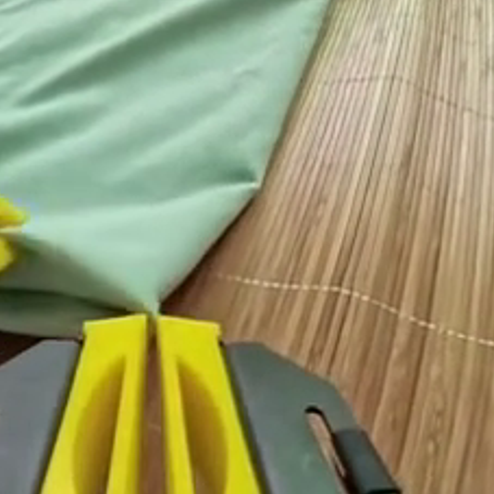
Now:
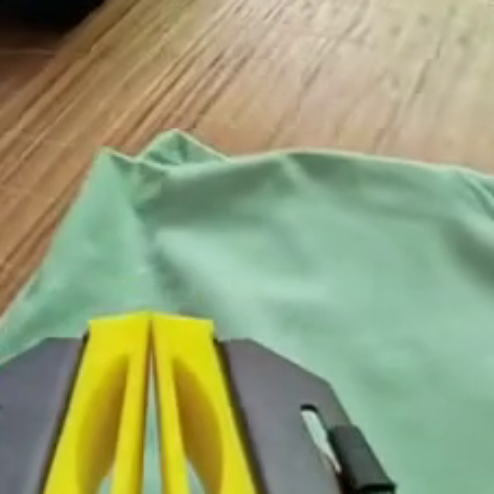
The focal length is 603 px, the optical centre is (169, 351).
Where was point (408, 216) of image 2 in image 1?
out of view
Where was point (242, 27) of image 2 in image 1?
out of view
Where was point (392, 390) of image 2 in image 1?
out of view
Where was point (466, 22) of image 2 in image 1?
out of view
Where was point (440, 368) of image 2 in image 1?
out of view
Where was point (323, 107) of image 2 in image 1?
out of view
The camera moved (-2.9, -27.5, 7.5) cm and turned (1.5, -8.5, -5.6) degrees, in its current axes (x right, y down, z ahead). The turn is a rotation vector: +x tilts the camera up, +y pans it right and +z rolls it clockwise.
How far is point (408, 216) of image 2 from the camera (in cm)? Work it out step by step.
Match in image 1: out of view, so can't triangulate
Estimated depth ≈ 37.3 cm
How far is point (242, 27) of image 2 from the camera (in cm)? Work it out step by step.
Match in image 1: out of view, so can't triangulate
Estimated depth ≈ 56.5 cm
